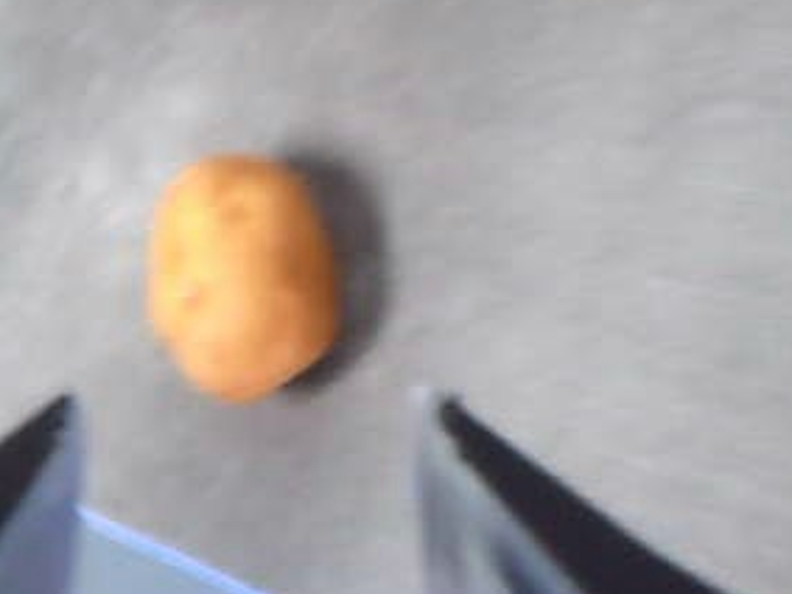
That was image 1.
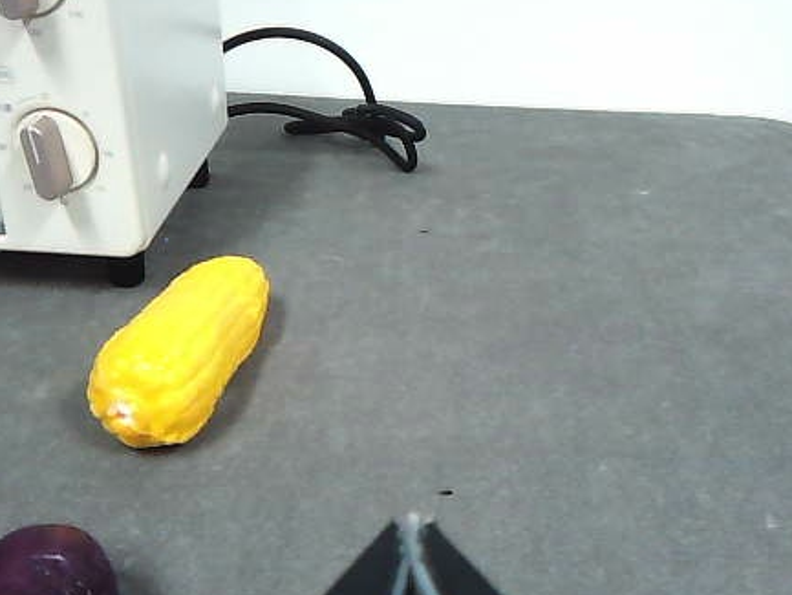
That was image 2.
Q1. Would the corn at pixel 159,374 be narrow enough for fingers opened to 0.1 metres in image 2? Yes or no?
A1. yes

